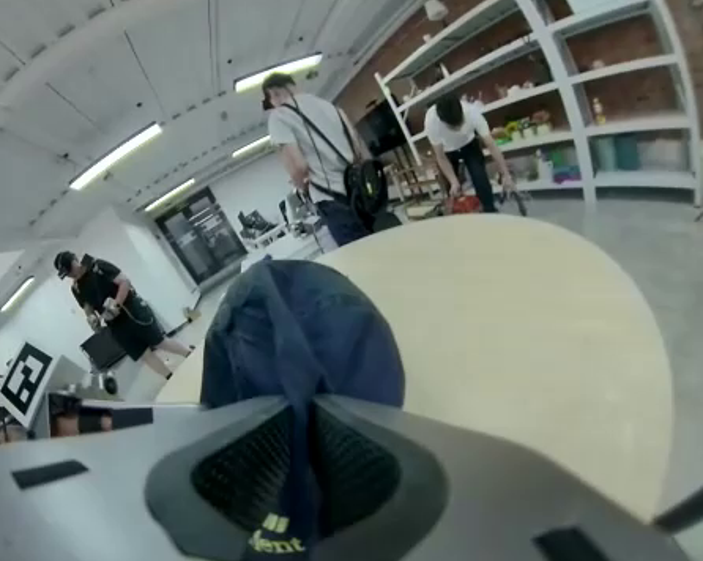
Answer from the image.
In this image, the depth of the point at (388, 125) is roughly 3.42 metres.
The distance between the lens and the point at (169, 205) is 4.64 metres.
Depth comparison of the point at (182, 188) and the point at (152, 133): the farther is the point at (182, 188).
Between the point at (393, 66) and the point at (199, 279), the more distant from the lens is the point at (199, 279).
Taking depth into account, the point at (169, 205) and the point at (182, 188) are 1.13 metres apart.
In camera coordinates, the point at (278, 59) has a depth of 2.49 metres.
